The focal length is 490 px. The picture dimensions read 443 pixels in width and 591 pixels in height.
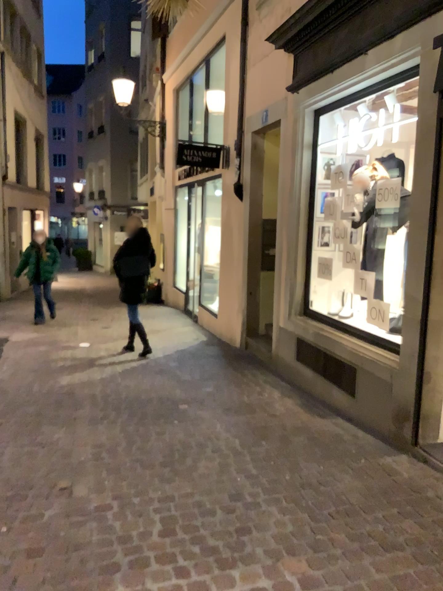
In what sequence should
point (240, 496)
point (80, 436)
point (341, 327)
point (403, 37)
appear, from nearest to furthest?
1. point (240, 496)
2. point (403, 37)
3. point (80, 436)
4. point (341, 327)

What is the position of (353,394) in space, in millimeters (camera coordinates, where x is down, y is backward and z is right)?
(832, -3883, 1042)

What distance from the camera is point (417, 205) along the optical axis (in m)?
3.06

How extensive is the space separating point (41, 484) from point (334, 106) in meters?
3.70

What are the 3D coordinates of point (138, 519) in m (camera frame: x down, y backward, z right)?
(1.15, -2.47, -0.41)

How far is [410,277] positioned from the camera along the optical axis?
3168 mm

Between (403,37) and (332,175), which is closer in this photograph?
(403,37)

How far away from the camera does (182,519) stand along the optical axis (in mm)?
2463

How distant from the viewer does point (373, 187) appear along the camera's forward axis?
4.09 m

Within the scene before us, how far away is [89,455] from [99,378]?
1.82 m

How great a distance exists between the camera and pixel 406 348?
3.22 metres

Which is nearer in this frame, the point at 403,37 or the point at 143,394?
the point at 403,37

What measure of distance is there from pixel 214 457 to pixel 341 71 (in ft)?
9.96

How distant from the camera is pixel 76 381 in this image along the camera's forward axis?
4.88 m

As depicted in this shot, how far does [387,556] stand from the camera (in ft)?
7.07

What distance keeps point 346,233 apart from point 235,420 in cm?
195

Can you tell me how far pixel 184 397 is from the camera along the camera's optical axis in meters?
4.43

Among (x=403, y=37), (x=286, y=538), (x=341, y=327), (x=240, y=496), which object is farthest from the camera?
(x=341, y=327)

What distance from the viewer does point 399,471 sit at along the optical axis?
297 centimetres

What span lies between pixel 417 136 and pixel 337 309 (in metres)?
2.05

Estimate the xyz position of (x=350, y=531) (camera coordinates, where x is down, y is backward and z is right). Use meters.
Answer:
(1.15, -2.35, 0.62)

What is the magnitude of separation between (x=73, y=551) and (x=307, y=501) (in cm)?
119

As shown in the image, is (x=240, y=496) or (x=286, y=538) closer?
(x=286, y=538)
